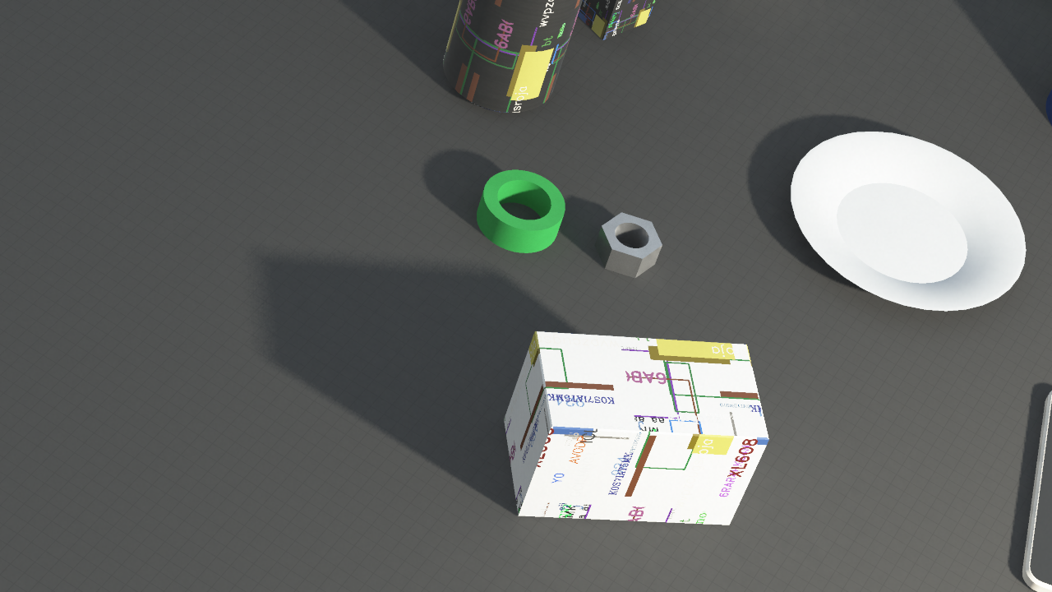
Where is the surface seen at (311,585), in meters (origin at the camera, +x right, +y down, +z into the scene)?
(-0.108, 0.146, 1.350)

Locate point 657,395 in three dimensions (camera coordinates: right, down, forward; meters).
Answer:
(0.068, 0.052, 1.389)

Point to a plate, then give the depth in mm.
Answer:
(908, 221), 1632 mm

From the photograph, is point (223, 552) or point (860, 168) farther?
point (860, 168)

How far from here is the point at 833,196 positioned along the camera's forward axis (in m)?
1.628

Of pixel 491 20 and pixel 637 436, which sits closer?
pixel 637 436

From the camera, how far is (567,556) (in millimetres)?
1400

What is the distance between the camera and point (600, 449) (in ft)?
4.514

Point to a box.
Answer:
[634,428]

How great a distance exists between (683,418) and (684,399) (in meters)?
0.013

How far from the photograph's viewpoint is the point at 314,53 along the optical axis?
5.307 ft

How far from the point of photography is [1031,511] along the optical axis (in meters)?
1.495

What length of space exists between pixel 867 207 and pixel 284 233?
0.367 metres

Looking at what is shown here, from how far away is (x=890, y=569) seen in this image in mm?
1446

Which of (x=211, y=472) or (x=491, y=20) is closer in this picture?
(x=211, y=472)

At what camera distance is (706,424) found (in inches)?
54.46

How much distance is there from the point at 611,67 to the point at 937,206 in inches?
8.68

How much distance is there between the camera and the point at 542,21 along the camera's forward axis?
1.561m

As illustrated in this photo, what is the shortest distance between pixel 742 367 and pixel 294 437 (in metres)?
0.240
